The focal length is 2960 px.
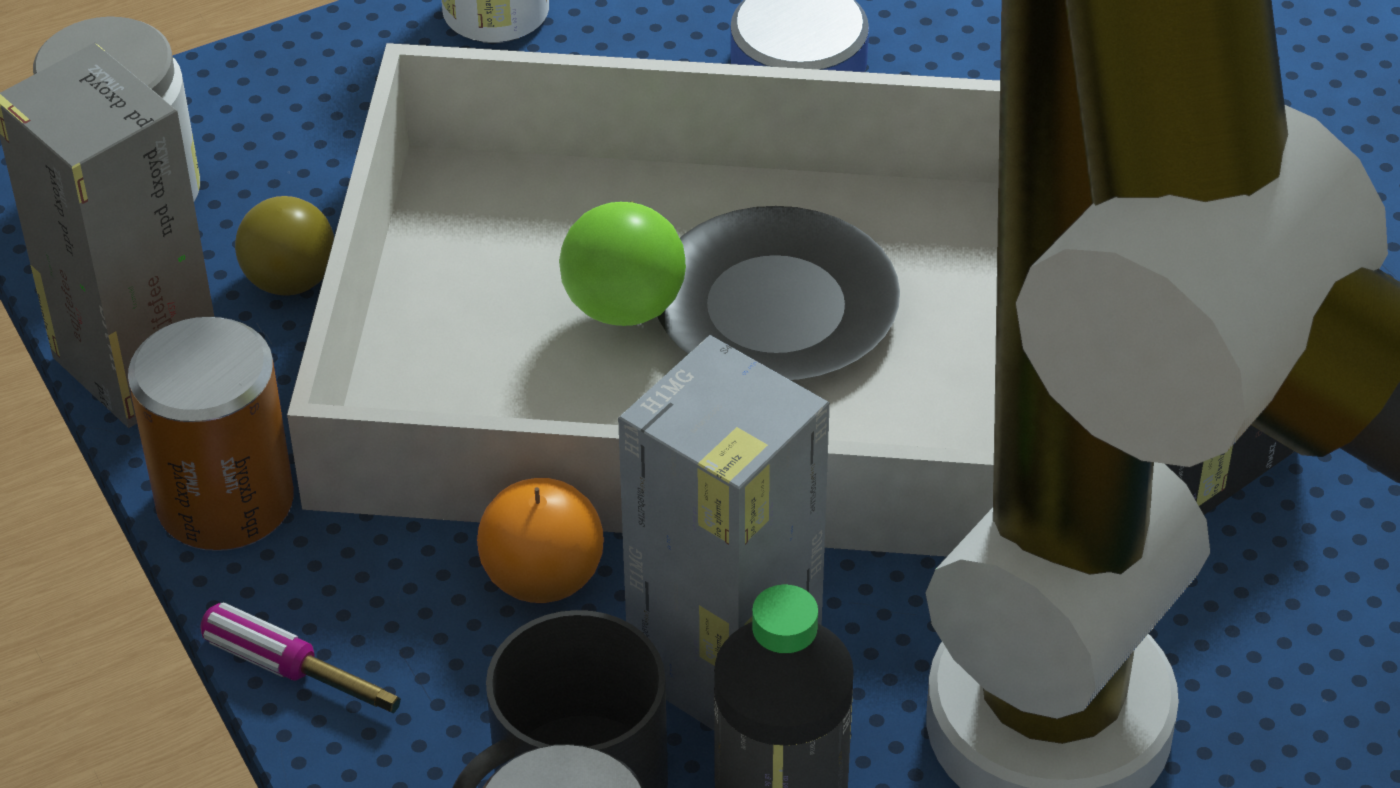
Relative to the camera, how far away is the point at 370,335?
1.683 m

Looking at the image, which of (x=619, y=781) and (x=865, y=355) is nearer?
(x=619, y=781)

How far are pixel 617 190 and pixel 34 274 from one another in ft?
1.147

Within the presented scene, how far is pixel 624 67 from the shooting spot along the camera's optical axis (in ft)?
5.678

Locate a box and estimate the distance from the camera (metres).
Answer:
(103, 215), 1.531 metres

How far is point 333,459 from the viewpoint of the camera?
5.135ft

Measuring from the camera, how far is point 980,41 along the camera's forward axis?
1860 millimetres

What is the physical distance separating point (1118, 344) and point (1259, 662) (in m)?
0.524

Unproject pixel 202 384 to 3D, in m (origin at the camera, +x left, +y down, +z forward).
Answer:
(0.254, -0.005, 1.510)

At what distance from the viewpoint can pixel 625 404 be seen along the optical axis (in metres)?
1.645

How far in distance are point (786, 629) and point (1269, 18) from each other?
42.0 cm

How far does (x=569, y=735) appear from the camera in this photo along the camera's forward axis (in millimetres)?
1488

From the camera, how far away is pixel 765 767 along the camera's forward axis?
1.394m

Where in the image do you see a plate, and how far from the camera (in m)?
[784, 289], 1.700 m

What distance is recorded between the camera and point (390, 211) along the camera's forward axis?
174.6 cm

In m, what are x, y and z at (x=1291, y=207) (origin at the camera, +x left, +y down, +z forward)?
(-0.207, -0.065, 1.038)

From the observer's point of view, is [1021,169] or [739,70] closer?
[1021,169]

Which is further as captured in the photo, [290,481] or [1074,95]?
[290,481]

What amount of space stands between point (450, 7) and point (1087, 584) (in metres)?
0.684
